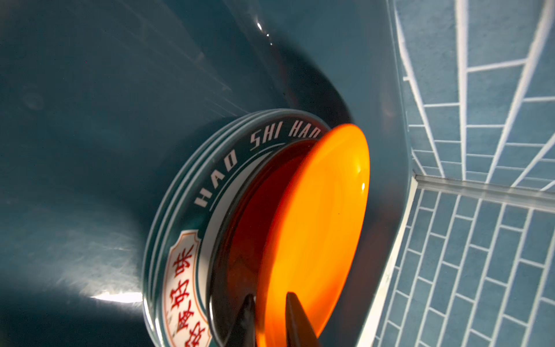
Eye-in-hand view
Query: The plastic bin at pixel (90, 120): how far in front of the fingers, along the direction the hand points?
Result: That'd be 2.2 centimeters.
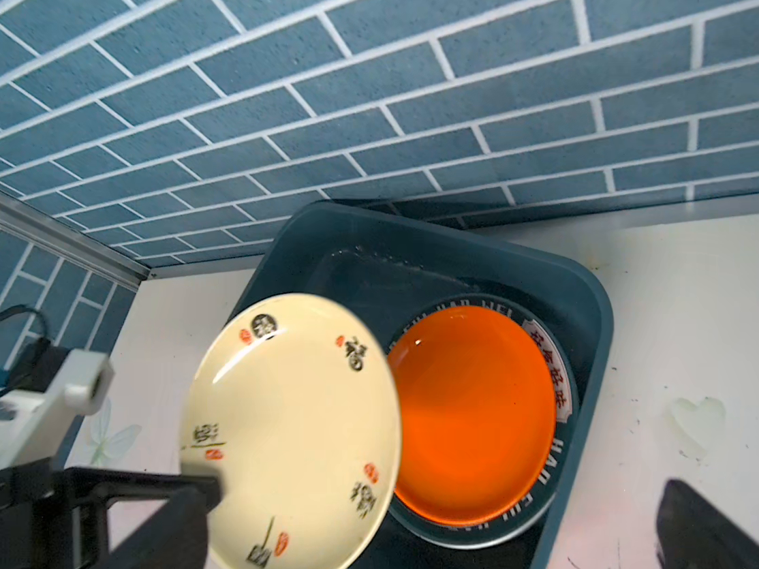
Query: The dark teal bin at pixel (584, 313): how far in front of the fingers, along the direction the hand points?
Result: That'd be 22.7 centimeters.
